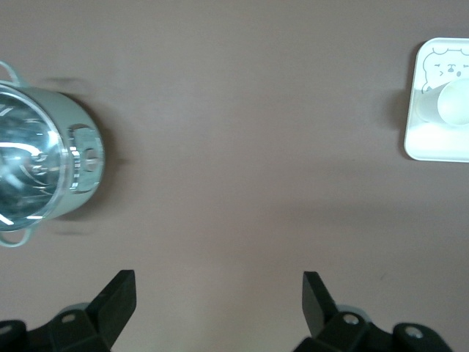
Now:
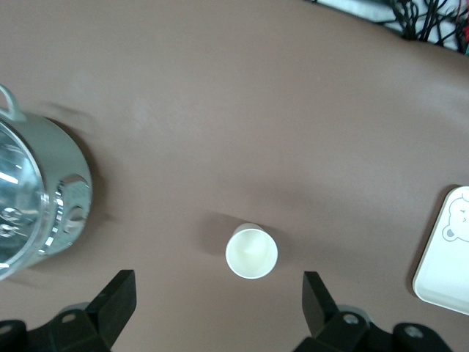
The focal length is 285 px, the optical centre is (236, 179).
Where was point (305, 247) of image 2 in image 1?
[296, 141]
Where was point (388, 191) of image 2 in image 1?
[359, 67]
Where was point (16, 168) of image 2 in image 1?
[38, 136]
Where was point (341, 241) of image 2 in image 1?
[327, 127]
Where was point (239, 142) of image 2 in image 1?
[211, 63]
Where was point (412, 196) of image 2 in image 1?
[384, 66]
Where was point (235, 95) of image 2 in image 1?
[196, 22]
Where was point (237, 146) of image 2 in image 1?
[210, 67]
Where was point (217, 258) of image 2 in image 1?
[221, 171]
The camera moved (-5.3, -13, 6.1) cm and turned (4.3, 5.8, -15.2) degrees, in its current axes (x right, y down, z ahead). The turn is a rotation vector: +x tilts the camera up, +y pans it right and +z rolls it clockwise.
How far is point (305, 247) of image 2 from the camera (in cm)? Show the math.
Same point in image 1: (296, 141)
Lens distortion: small
With the camera's turn undone = (296, 141) rotated by (-4.3, -5.8, 15.2) degrees = (271, 176)
Parallax in y = 176 − 247 = -71 px
Pixels from centre = 176 − 179 = -3 px
Depth = (focal length × move down − pixels from centre × move ahead) ÷ parallax = (285 × (-13) − (-3) × 6.1) ÷ (-71) = (-3705 − (-18.3)) ÷ (-71) = -3686.7 ÷ (-71) = 51.9 cm
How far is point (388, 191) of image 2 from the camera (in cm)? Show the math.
Same point in image 1: (359, 67)
Lens distortion: small
With the camera's turn undone = (359, 67) rotated by (-4.3, -5.8, 15.2) degrees = (345, 125)
Parallax in y = 125 − 191 = -66 px
Pixels from centre = 125 − 179 = -54 px
Depth = (focal length × move down − pixels from centre × move ahead) ÷ parallax = (285 × (-13) − (-54) × 6.1) ÷ (-66) = (-3705 − (-329.4)) ÷ (-66) = -3375.6 ÷ (-66) = 51.1 cm
